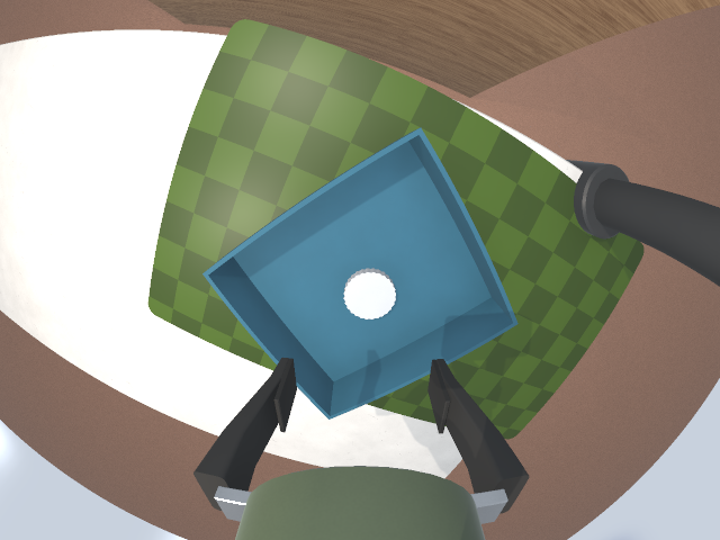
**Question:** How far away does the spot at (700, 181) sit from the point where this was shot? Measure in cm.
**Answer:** The spot at (700, 181) sits about 111.7 cm away.

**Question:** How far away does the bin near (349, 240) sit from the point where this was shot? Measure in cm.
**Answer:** The bin near (349, 240) sits about 31.8 cm away.

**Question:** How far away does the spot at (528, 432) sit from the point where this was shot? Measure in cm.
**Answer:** The spot at (528, 432) sits about 171.5 cm away.

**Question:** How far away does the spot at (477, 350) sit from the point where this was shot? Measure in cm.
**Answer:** The spot at (477, 350) sits about 36.9 cm away.

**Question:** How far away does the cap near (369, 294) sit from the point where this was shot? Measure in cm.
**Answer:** The cap near (369, 294) sits about 32.6 cm away.

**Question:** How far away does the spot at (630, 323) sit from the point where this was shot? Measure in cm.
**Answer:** The spot at (630, 323) sits about 144.2 cm away.

